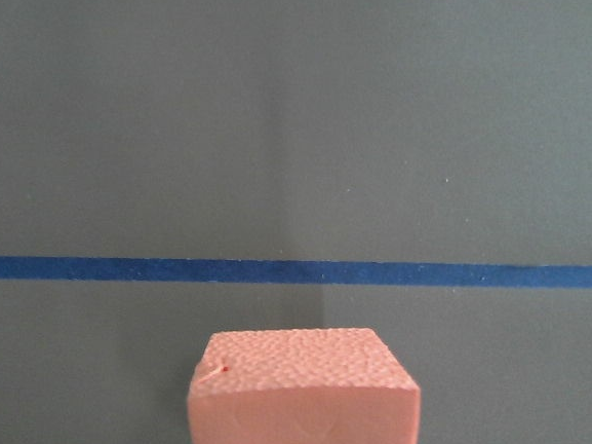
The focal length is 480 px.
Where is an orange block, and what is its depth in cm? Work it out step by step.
Position in the image: (301, 387)
Edge pixels: (190, 387), (418, 387)
Apparent span = 418 - 190 = 228 px
Actual span ≈ 6.1 cm
Distance = focal length × actual span / apparent span = 480 × 6.1 / 228 = 12.8 cm
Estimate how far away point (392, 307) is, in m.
0.206
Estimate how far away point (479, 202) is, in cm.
20.8
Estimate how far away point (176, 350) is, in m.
0.204
